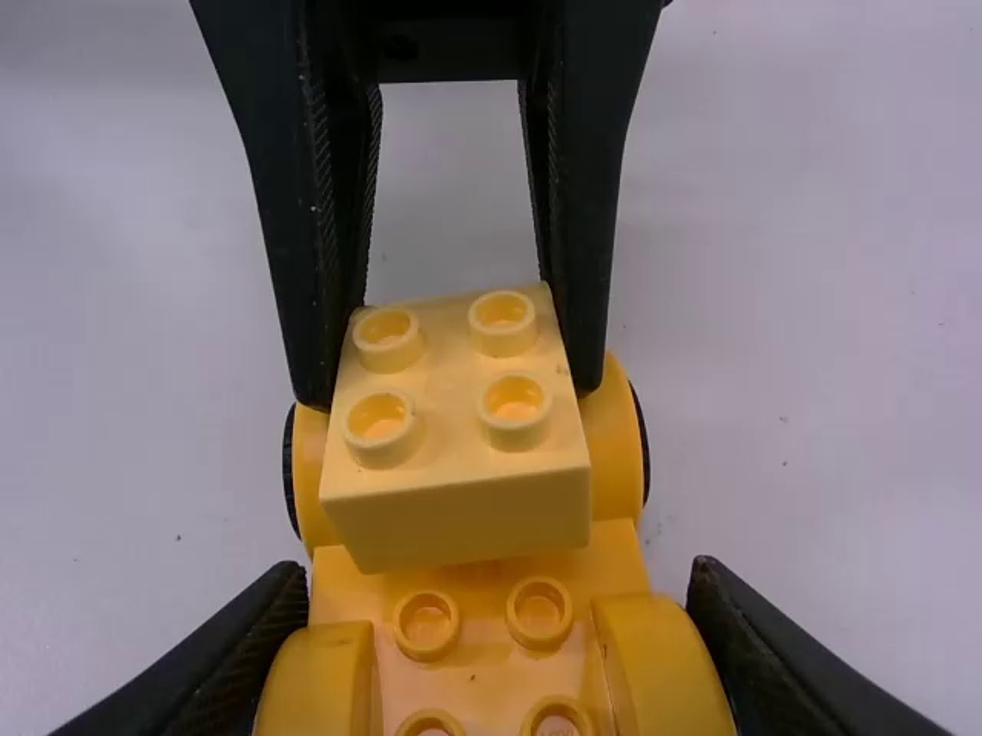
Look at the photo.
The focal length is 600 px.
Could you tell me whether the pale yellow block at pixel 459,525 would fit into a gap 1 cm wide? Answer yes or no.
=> No
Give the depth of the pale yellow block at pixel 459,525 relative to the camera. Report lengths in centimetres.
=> The camera sees the pale yellow block at pixel 459,525 at a depth of 7.9 cm.
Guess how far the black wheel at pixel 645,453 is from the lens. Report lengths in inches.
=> The black wheel at pixel 645,453 sits 4.1 in from the camera.
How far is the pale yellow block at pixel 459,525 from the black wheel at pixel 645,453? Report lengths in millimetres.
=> The black wheel at pixel 645,453 lies at a distance from the pale yellow block at pixel 459,525 of about 41 mm.
